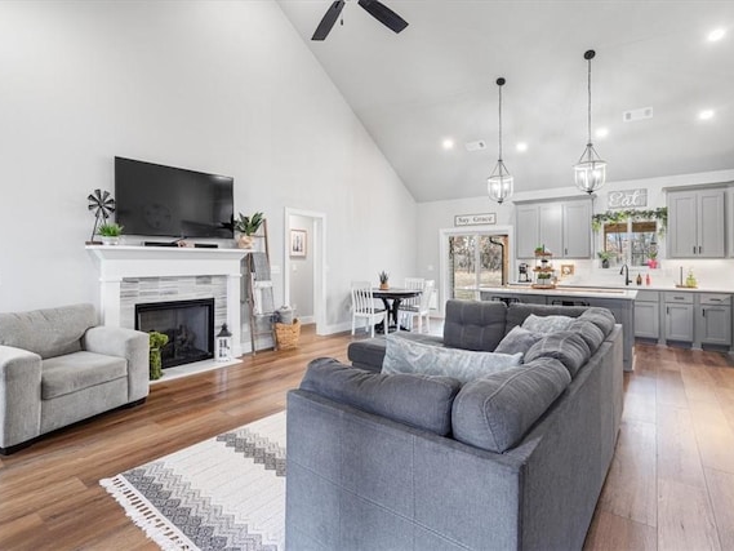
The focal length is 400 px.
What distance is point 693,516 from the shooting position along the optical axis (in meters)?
2.11

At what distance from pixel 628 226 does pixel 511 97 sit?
10.2ft

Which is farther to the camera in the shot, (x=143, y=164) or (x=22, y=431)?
(x=143, y=164)

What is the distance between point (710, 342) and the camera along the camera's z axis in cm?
596

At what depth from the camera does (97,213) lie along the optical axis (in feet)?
13.2

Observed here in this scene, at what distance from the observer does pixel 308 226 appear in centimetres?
861

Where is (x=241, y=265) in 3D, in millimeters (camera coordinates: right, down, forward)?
(-1770, -146, 5574)

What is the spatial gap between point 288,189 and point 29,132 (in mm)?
3188

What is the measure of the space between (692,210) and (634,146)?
1.32m

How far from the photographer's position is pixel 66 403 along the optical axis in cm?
288

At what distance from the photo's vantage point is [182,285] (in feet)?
15.7

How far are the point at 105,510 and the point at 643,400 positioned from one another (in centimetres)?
437

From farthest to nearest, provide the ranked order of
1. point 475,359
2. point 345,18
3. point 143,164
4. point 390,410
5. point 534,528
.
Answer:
point 345,18
point 143,164
point 475,359
point 390,410
point 534,528

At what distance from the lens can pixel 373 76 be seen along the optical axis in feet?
21.5

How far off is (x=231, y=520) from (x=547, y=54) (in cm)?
617

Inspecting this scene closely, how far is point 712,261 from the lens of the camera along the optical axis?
253 inches

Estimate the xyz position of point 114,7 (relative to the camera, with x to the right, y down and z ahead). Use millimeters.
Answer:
(-2681, -2842, 4139)

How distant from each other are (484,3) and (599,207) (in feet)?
13.6

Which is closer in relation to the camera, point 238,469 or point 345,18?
point 238,469

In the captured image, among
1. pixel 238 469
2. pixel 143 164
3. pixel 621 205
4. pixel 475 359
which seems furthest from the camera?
pixel 621 205

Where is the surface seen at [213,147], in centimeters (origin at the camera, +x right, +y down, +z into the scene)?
(-199, -166, 511)

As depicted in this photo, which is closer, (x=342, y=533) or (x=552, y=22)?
(x=342, y=533)

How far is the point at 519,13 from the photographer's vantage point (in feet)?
16.3
